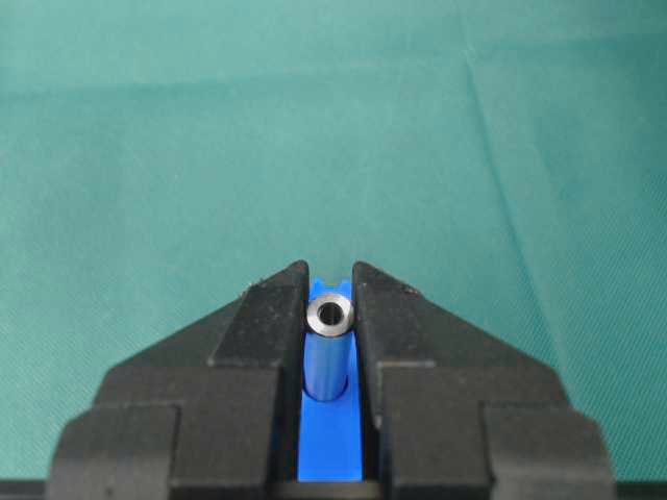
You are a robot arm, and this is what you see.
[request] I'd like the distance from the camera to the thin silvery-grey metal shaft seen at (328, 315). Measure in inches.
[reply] About 5.7 inches.
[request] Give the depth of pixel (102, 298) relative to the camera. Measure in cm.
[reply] Maybe 25.7 centimetres.
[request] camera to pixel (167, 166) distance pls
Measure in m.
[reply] It's roughly 0.287 metres from the lens.
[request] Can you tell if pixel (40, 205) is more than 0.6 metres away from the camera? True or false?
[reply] false
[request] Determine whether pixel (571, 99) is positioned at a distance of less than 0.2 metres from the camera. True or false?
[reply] false
